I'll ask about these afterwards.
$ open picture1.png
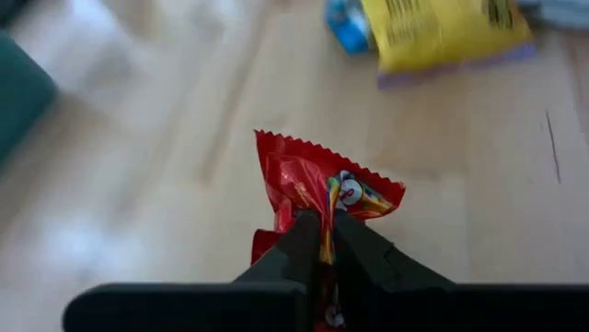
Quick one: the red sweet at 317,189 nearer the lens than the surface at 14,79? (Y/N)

Y

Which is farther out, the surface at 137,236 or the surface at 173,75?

The surface at 173,75

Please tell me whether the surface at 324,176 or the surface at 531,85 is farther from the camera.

The surface at 531,85

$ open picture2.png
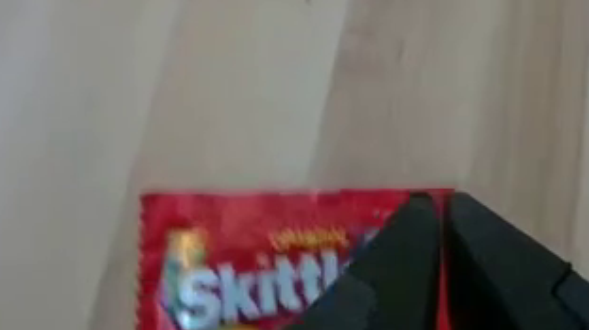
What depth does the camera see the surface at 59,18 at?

17.6 centimeters

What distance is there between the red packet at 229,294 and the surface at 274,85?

5.7 centimeters

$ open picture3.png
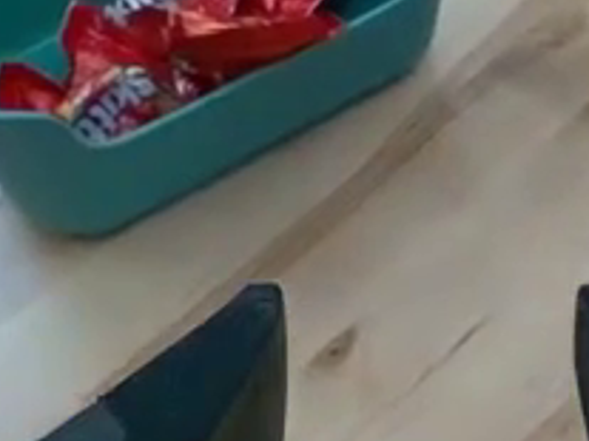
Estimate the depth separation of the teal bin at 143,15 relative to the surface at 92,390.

6.3 centimeters

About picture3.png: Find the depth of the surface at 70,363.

30.7 centimeters

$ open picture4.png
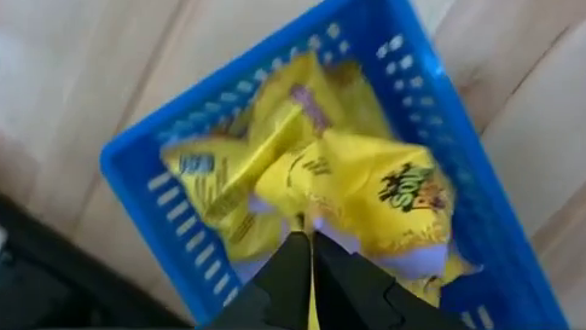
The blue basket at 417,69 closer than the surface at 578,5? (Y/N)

Y

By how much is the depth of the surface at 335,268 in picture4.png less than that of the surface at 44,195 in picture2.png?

9.0 centimeters

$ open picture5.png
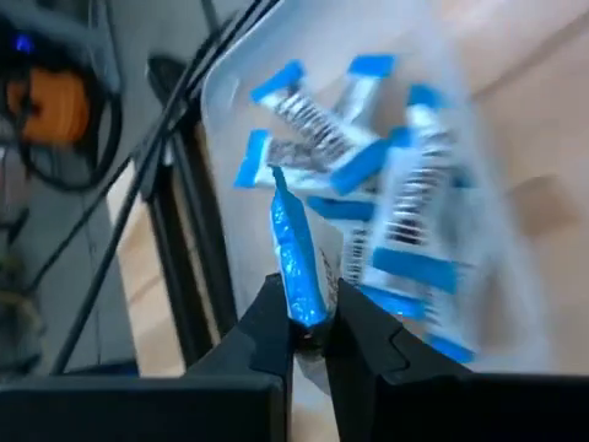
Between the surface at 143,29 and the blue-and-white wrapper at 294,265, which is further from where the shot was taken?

The surface at 143,29

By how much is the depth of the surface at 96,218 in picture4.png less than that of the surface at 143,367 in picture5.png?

17.9 centimeters

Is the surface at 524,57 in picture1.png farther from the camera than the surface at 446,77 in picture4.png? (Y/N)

Y

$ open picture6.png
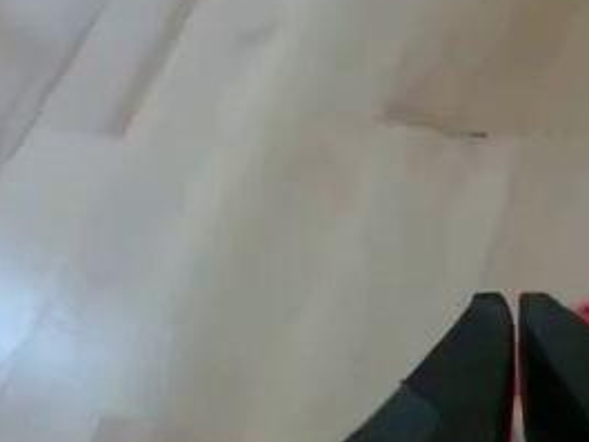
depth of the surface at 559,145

16.8 centimeters

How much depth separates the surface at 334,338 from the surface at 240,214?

3.2 centimeters

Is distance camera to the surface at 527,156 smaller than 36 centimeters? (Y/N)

Y

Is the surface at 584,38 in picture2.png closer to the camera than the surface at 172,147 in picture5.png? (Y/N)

Y

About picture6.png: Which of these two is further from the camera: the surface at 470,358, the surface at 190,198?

The surface at 190,198

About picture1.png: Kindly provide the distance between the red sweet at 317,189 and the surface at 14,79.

27.3 centimeters

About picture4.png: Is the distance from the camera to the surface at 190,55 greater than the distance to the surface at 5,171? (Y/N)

N

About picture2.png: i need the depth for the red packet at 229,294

15.9 centimeters

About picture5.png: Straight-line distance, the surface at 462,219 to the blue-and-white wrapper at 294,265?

11.0 centimeters

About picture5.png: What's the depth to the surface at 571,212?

16.9 centimeters

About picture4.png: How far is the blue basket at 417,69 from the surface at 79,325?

20.2 centimeters

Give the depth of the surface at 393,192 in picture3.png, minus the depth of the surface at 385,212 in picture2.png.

17.1 centimeters

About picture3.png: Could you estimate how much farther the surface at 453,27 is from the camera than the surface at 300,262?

6.7 centimeters

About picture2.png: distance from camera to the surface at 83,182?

17.1 centimeters

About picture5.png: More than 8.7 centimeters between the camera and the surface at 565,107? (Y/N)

Y

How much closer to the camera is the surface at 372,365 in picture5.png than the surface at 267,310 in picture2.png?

9.2 centimeters

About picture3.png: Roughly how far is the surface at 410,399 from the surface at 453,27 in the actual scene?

17.5 centimeters

